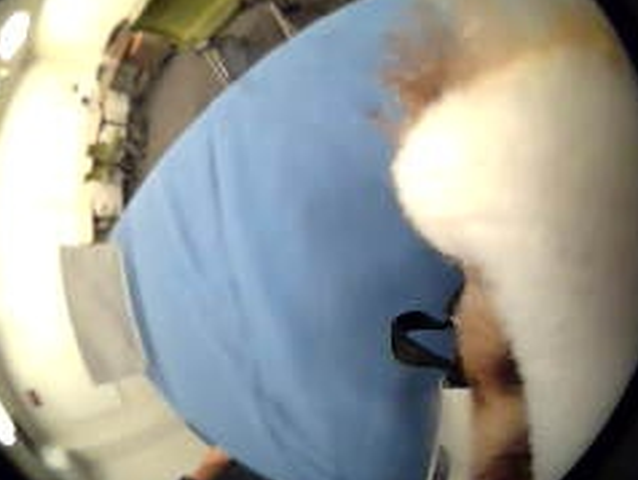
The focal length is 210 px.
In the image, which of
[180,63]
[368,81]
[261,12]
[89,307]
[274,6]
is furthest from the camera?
[180,63]

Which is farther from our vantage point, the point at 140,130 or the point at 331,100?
the point at 140,130

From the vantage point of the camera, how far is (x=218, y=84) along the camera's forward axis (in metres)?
1.081

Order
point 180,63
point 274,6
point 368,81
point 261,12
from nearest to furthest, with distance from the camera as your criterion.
1. point 368,81
2. point 274,6
3. point 261,12
4. point 180,63

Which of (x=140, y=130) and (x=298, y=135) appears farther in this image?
(x=140, y=130)

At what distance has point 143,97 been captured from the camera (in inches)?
73.01

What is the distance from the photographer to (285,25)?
602 mm

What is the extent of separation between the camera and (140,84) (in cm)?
186.5

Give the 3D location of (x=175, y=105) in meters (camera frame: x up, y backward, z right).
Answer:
(1.254, -1.375, -1.323)

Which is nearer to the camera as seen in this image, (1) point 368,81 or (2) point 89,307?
(1) point 368,81

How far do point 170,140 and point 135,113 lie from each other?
1.748 meters

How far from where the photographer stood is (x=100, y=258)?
300 millimetres

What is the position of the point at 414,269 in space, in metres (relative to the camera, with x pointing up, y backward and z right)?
(-0.014, -0.092, 0.042)

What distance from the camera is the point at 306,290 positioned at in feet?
0.384

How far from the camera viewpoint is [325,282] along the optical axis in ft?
0.366

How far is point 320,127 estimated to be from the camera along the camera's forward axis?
0.100m

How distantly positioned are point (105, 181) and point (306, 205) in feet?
10.675

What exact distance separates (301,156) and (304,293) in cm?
7.6

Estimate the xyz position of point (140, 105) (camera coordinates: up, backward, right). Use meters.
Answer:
(1.921, -1.872, -2.571)

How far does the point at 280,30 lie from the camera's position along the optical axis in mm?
822

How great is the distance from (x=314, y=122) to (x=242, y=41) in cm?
164.3

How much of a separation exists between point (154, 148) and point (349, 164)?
2.439 metres

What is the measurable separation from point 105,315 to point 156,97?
2.714 m
